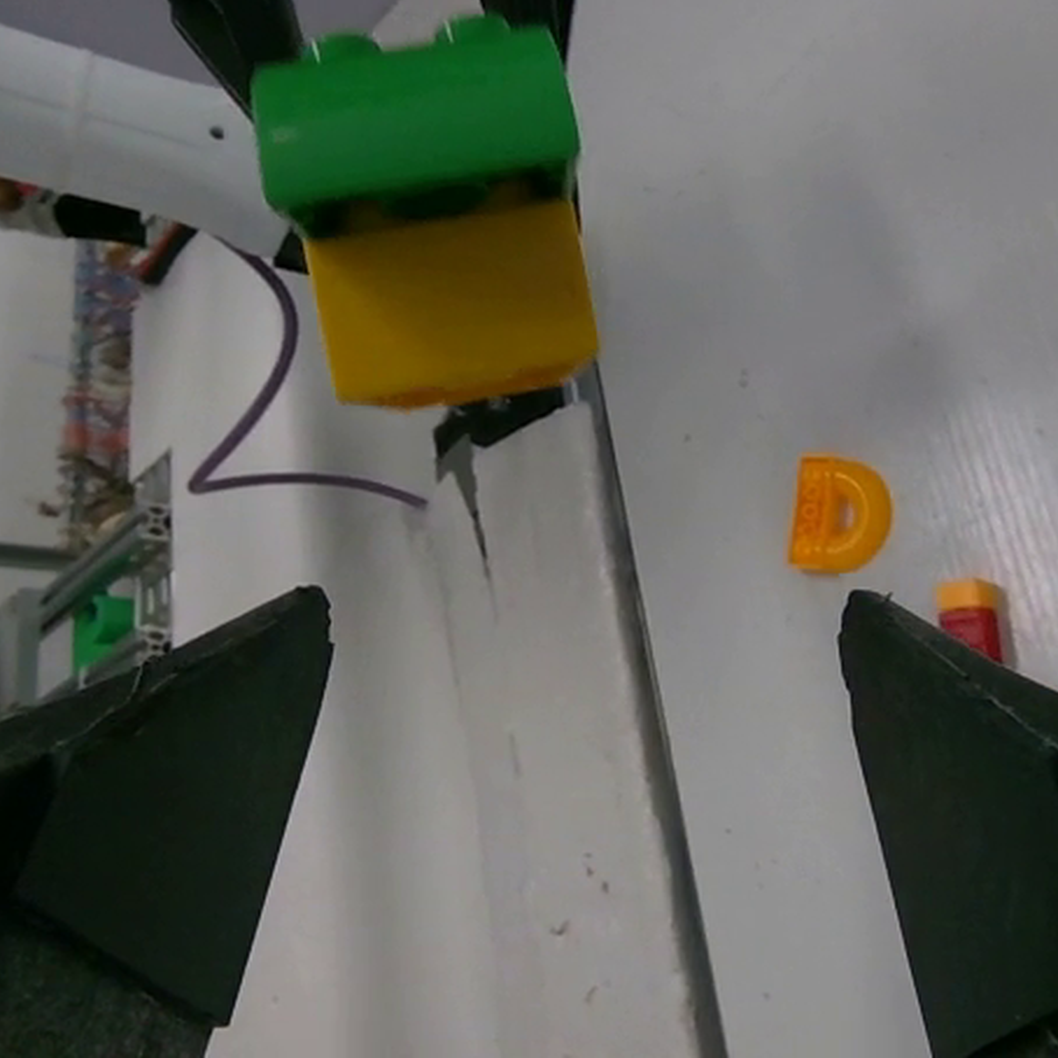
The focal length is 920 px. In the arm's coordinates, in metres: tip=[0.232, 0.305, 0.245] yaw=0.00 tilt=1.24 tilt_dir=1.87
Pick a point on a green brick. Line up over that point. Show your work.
Green brick: pixel (360, 120)
Spot straight below the gripper: (1048, 671)
Gap right in the image ≈ 0.034 m, after correcting for the viewing angle (in raw pixels, the point is left of the landing spot)
Gap up in the image ≈ 0.038 m
Image right, in the arm's axes = (cos(yaw), sin(yaw)) = (cos(0.00), sin(0.00)) = (1.000, 0.000)
Image up, in the arm's axes = (-sin(yaw), cos(yaw)) = (0.000, 1.000)
Move = gap right × image right + gap up × image up = 0.034 × (1.000, 0.000) + 0.038 × (0.000, 1.000) = (0.034, 0.038) m
Goal = tip + move = (0.232, 0.305) + (0.034, 0.038) = (0.266, 0.343) m
Length of the move = √(0.034² + 0.038²) = 0.051 m
Already lined up (within 0.02 m)? 0.051 ≥ 0.02, so no
